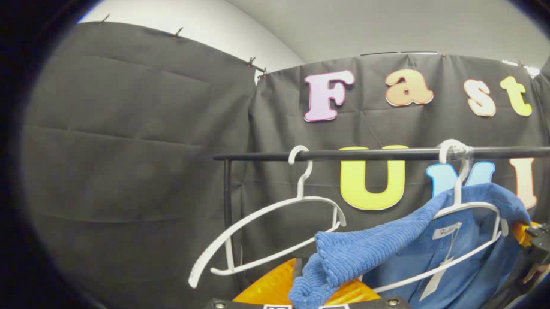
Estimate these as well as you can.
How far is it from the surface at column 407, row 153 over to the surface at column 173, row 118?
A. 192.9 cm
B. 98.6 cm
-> B
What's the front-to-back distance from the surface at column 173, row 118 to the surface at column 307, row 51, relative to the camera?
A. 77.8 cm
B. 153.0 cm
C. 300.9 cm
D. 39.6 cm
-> B
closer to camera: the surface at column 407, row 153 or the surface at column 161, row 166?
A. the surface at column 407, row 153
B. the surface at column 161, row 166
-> A
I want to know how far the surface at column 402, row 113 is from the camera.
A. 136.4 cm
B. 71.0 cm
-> B
